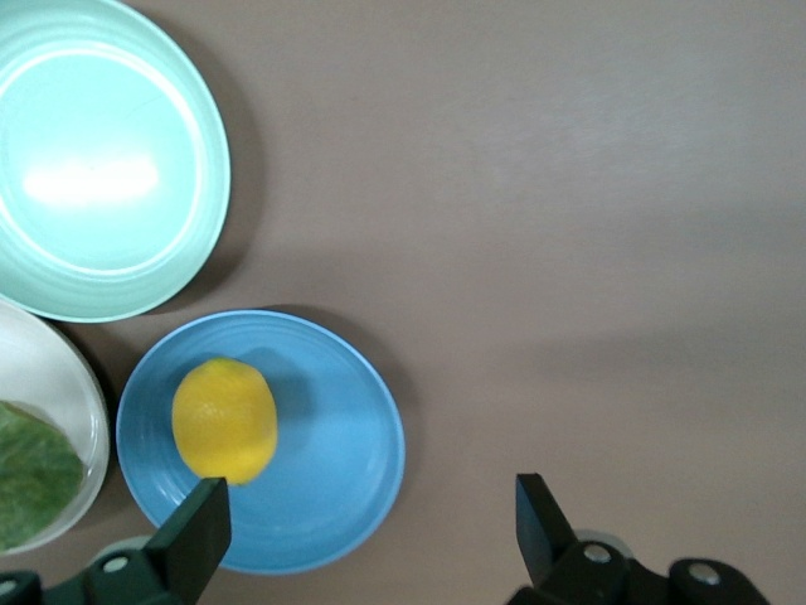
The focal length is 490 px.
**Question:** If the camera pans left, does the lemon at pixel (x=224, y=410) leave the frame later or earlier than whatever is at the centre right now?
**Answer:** later

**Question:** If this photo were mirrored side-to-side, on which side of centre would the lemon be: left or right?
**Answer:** right

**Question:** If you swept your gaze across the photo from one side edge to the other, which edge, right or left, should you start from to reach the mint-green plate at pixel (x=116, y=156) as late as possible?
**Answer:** right

